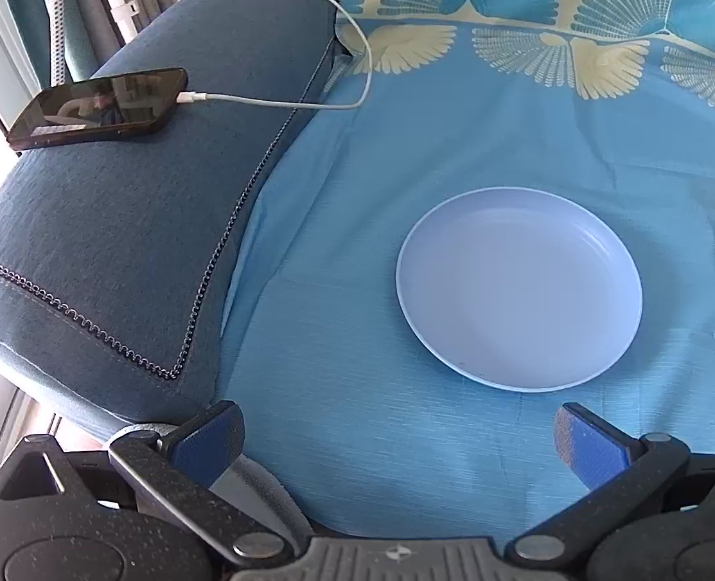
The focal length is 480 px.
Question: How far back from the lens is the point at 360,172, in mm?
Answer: I'd say 466 mm.

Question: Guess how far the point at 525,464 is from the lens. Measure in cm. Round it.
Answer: Somewhere near 29 cm.

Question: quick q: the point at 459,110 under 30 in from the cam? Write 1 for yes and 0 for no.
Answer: 1

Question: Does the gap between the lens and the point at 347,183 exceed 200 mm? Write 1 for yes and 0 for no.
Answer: 1

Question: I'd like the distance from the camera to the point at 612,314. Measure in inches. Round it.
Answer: Depth: 13 in.

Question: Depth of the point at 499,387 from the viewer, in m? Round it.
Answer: 0.30 m, roughly.

